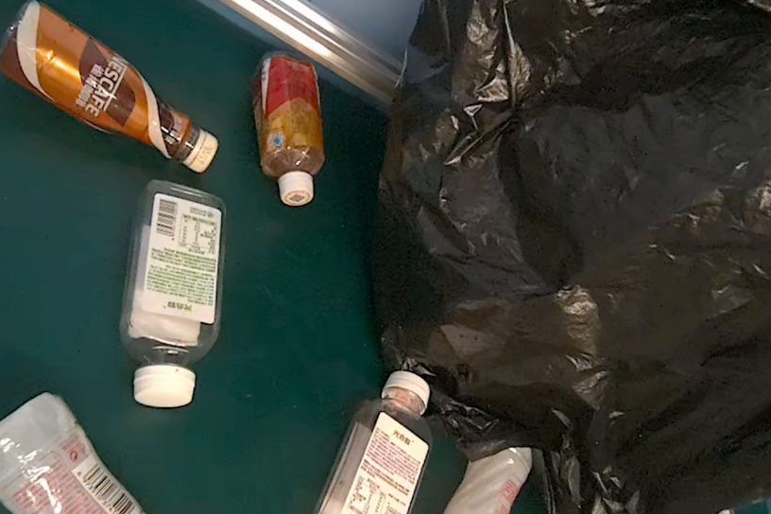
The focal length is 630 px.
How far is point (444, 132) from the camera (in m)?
0.434
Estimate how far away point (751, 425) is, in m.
0.429
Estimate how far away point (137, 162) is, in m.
0.525
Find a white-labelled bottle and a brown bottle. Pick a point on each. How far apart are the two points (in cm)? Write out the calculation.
White-labelled bottle: at (32, 458), depth ≈ 35.6 cm
Brown bottle: at (51, 57), depth ≈ 45.2 cm
Offset in the image plane ≈ 24.3 cm
Depth offset = 45.2 − 35.6 = 9.6 cm
Total distance = √(offset in the image plane² + depth offset²) = √(24.3² + 9.6²) = 26.1 cm
